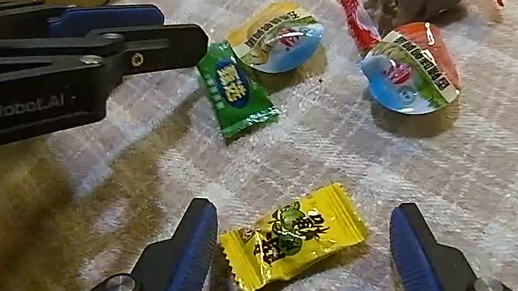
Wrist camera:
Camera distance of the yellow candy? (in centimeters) 12.6 cm, roughly.
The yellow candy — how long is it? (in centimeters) It measures roughly 4.7 cm.
